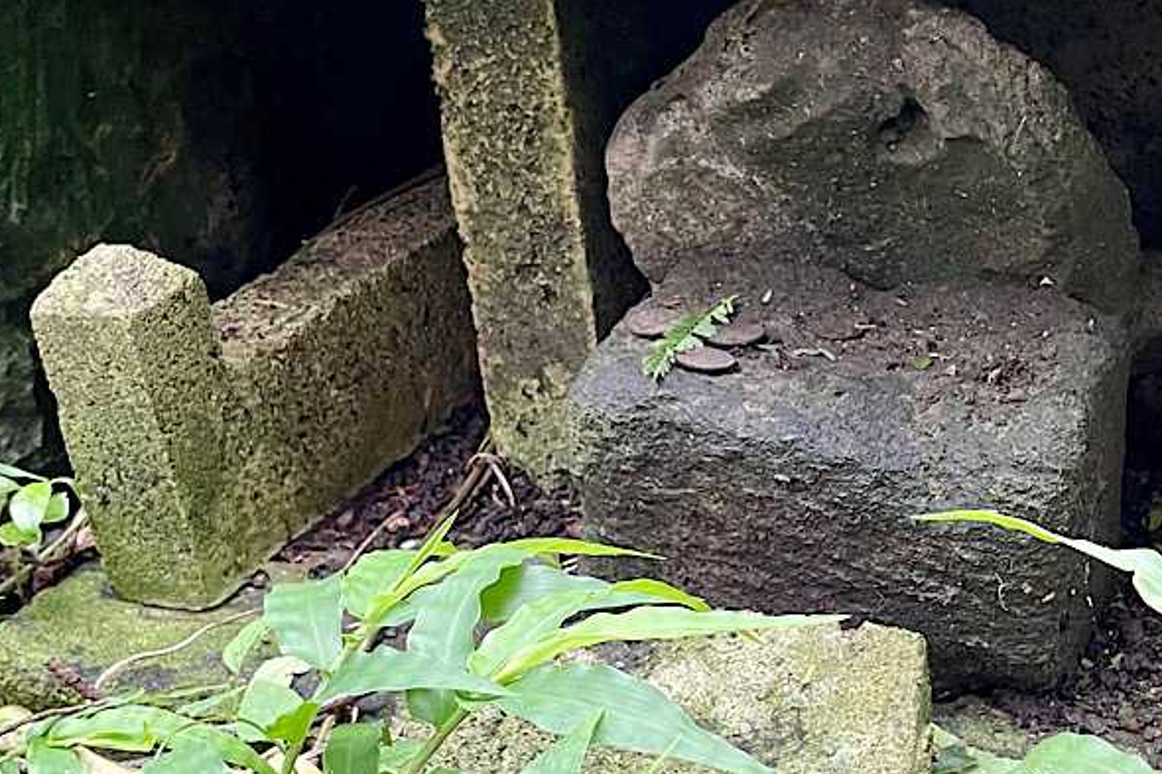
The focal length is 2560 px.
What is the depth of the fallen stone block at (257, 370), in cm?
126.9
